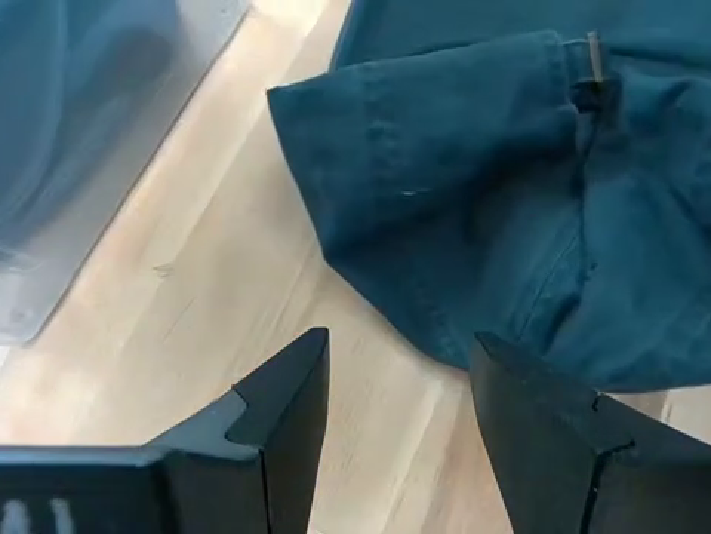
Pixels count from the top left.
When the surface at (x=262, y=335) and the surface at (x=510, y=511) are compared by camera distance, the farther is the surface at (x=262, y=335).
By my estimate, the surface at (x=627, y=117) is eighteen centimetres from the camera.
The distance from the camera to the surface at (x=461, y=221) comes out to nineteen centimetres.
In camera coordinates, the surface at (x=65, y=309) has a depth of twenty-two centimetres.
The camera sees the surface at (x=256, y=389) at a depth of seven centimetres.
